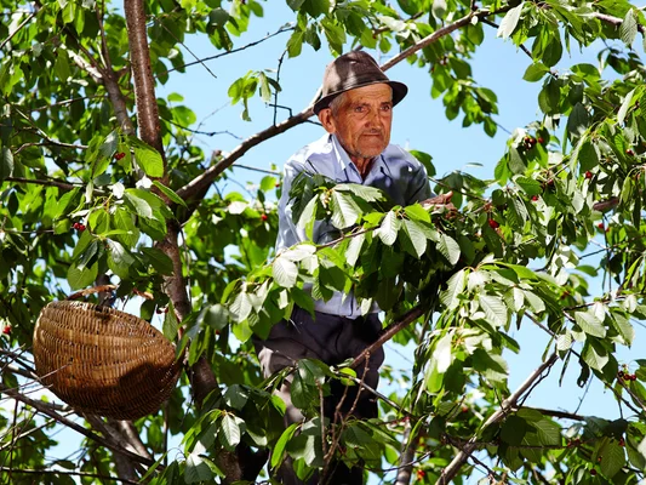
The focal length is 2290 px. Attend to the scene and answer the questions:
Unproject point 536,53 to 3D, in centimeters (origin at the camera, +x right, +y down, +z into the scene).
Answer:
(76, -67, 814)

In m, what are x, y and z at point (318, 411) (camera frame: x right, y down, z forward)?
(-0.02, 0.56, 7.55)

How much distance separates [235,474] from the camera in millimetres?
8398

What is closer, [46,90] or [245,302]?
[245,302]

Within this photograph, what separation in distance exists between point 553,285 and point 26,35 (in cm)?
575

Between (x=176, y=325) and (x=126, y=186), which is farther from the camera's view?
(x=126, y=186)

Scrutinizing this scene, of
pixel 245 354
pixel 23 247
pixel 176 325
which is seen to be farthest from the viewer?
pixel 245 354

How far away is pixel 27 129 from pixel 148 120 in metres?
0.78

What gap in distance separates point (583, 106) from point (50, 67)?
443cm

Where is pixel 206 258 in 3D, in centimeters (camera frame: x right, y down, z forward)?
(-67, 9, 1320)

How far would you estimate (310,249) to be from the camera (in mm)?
6523

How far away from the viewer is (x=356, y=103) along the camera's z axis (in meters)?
8.43

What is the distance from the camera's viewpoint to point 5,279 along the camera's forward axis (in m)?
10.2

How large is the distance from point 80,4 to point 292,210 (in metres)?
3.69

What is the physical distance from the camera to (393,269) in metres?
6.79

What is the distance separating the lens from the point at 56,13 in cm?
1055

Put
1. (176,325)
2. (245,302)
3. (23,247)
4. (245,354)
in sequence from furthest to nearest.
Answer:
(245,354) → (23,247) → (176,325) → (245,302)

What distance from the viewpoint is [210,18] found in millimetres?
9741

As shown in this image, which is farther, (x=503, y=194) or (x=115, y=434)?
(x=115, y=434)

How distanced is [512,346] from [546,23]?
220 centimetres

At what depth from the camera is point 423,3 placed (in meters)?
13.0

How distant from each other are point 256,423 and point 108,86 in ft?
13.4

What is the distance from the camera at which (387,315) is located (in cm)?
867
